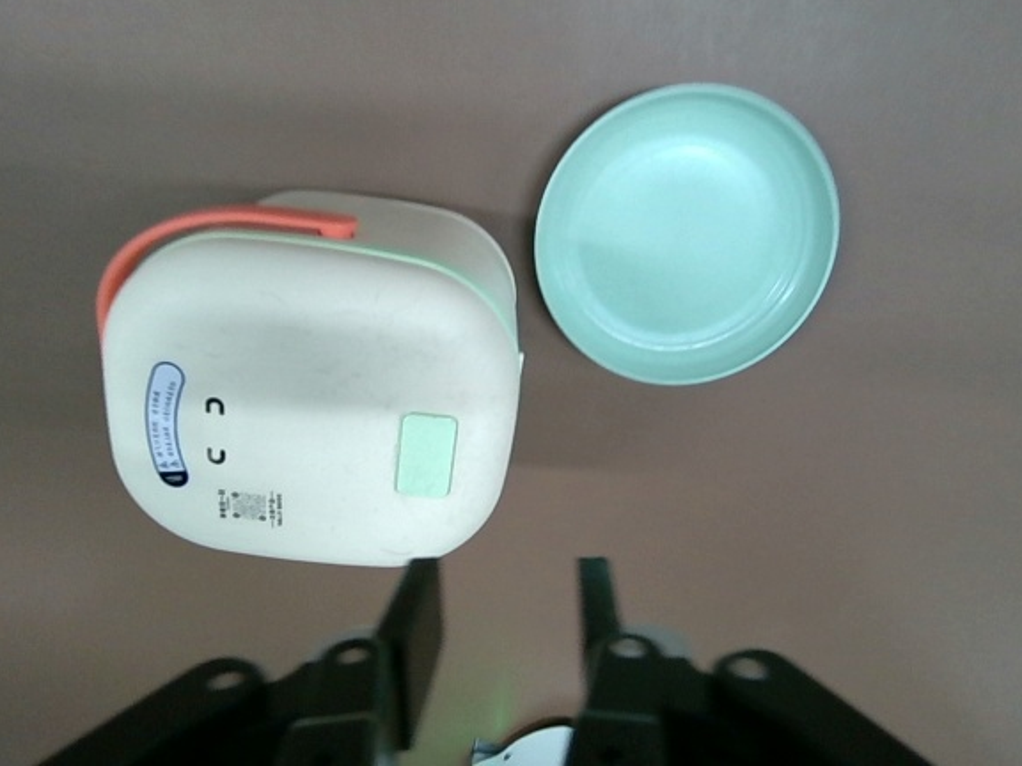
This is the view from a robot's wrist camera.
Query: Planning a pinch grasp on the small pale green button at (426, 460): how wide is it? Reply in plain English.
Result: The small pale green button at (426, 460) measures 2.4 centimeters across.
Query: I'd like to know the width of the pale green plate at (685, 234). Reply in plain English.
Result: Width-wise, the pale green plate at (685, 234) comes in at 19.8 centimeters.
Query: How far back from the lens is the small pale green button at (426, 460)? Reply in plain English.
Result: The z-distance from the camera to the small pale green button at (426, 460) is 31.4 centimeters.
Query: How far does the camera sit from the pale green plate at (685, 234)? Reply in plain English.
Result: The pale green plate at (685, 234) has a depth from the camera of 46.3 centimeters.
